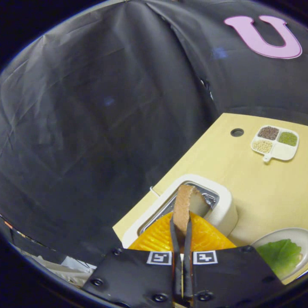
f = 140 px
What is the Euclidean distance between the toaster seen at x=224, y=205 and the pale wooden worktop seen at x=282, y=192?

About 23.4 cm

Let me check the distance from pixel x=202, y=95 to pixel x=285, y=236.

About 78.8 cm

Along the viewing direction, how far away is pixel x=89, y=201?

About 63.7 cm

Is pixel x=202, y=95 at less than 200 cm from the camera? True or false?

True

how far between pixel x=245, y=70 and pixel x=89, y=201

About 103.0 cm

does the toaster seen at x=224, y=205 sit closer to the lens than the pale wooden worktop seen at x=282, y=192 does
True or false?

True

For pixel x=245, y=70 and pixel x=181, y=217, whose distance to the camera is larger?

Pixel x=245, y=70

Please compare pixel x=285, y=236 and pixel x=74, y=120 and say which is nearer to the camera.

Pixel x=285, y=236

